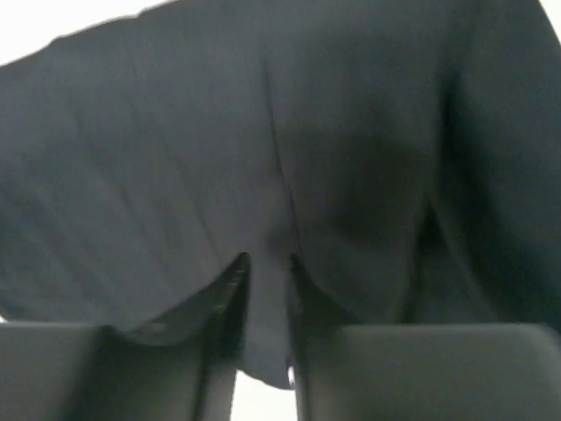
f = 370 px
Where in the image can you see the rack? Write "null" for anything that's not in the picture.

null

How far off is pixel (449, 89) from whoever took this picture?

Around 0.124 meters.

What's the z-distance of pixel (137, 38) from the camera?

Around 0.155 meters.

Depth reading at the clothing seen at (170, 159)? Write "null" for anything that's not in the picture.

Around 0.176 meters.

